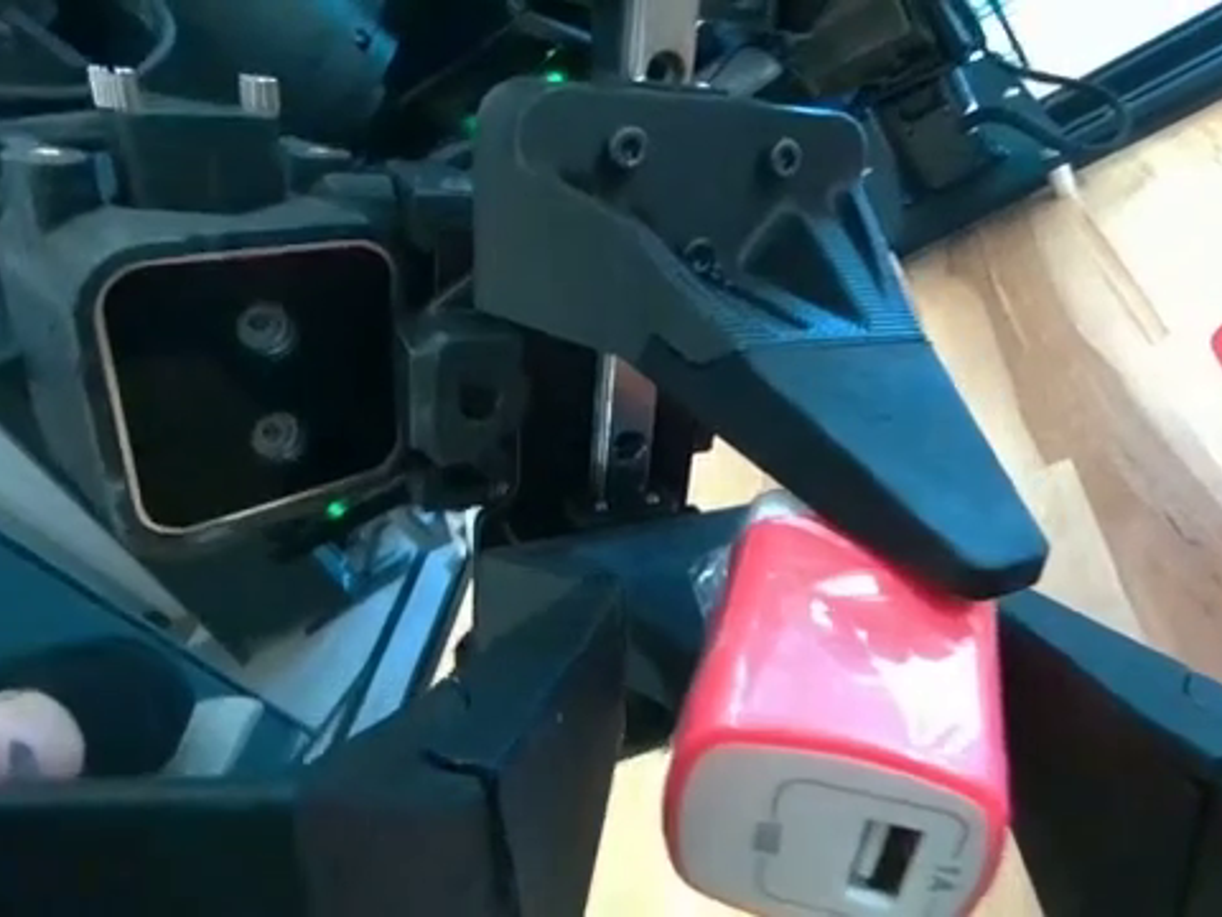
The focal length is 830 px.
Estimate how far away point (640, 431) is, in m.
0.14
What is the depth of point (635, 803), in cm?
32.8
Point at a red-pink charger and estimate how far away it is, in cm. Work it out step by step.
Location: (838, 785)
Endpoints: (693, 687), (1006, 785)
Span in pixels = √((1006 - 693)² + (785 - 687)²) = 328 px
Physical span ≈ 2.9 cm
Distance = focal length · physical span / span in pixels = 830 · 2.9 / 328 = 7.3 cm
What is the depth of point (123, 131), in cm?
11.5
